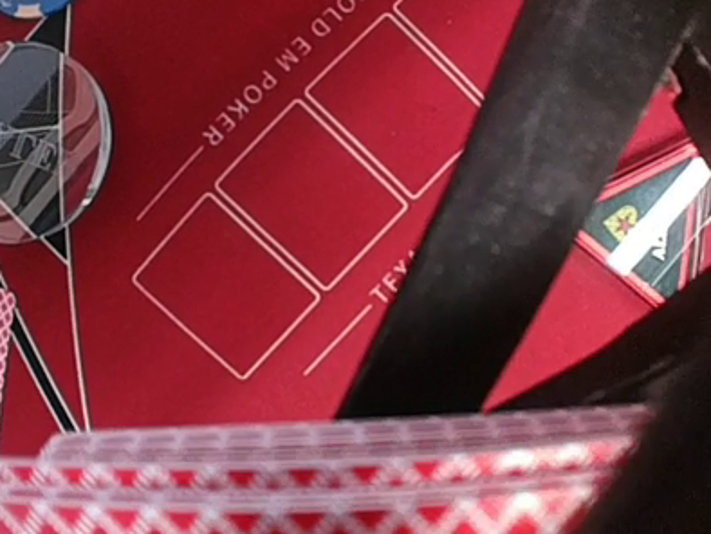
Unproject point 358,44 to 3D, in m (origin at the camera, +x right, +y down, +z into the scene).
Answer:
(0.000, -0.066, 0.172)

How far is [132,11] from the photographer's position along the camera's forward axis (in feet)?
0.537

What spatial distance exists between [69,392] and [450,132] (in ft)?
0.469

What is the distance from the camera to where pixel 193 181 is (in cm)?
17.2

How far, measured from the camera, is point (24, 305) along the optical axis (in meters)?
0.172

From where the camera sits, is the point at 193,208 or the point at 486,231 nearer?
the point at 486,231

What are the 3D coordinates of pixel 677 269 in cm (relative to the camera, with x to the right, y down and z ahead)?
(10.7, 0.0, 18.4)

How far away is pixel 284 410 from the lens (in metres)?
0.183

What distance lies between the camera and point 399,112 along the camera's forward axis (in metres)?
0.175

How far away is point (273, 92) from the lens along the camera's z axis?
6.74 inches

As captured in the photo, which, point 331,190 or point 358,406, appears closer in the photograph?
point 358,406

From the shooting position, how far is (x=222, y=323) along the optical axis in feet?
0.585

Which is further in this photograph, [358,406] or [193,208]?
[193,208]

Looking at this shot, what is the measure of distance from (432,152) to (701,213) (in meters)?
0.096

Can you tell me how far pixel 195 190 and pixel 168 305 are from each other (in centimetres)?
3.5

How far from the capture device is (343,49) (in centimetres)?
17.1
